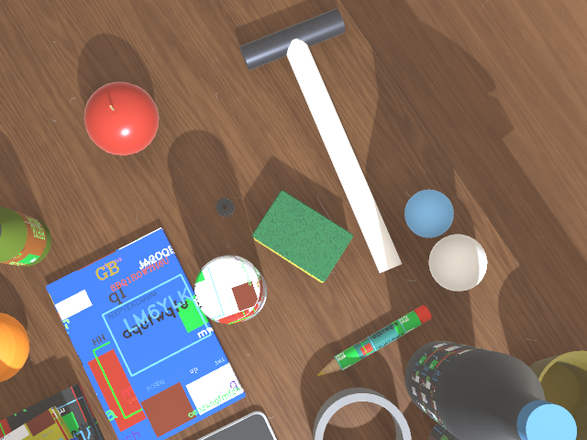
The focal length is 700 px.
What is the distance between the camera and the book at pixel (145, 340)? Tell me briefly.
The book at pixel (145, 340) appears at a camera distance of 27.7 in.

What is the distance between the camera and the ball at pixel (428, 214)? Tell me briefly.
The ball at pixel (428, 214) appears at a camera distance of 26.8 in.

What is the distance between the camera and the jar at pixel (230, 290)? Tell me briefly.
The jar at pixel (230, 290) appears at a camera distance of 23.6 in.

What is the distance between the camera and the hammer at pixel (327, 121)? Tell me briefly.
The hammer at pixel (327, 121) appears at a camera distance of 28.2 in.

What is the distance between the camera and the spot at pixel (292, 45)? Tell me briefly.
The spot at pixel (292, 45) appears at a camera distance of 28.6 in.

What is the distance between the camera and the spot at pixel (75, 418)? Tell me briefly.
The spot at pixel (75, 418) appears at a camera distance of 26.6 in.

